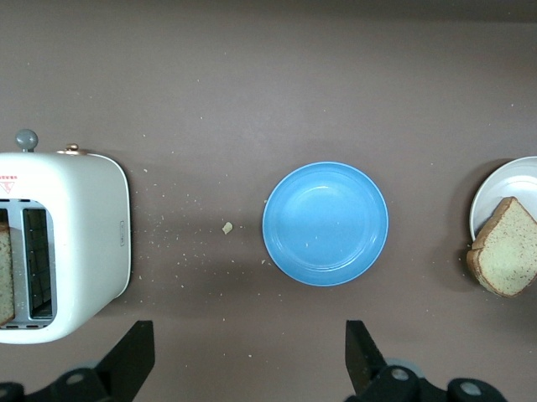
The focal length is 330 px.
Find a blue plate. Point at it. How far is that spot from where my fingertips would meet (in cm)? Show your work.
Where the fingertips would meet: at (250, 327), depth ≈ 16.4 cm
Blue plate: at (325, 217), depth ≈ 52.4 cm
Ahead = object depth - fingertip depth = 52.4 - 16.4 = 36.0 cm
Right of the fingertips ≈ 9.7 cm
Down from the fingertips ≈ -4.2 cm
Total distance = sqrt(ahead^2 + right^2 + down^2) = sqrt(36.0^2 + 9.7^2 + (-4.2)^2) = 37.5 cm
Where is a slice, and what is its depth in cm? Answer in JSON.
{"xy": [502, 255], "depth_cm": 49.8}
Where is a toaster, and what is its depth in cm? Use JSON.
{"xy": [65, 211], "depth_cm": 35.7}
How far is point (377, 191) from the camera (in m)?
0.507
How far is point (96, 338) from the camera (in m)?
0.541
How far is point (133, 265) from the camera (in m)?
0.529
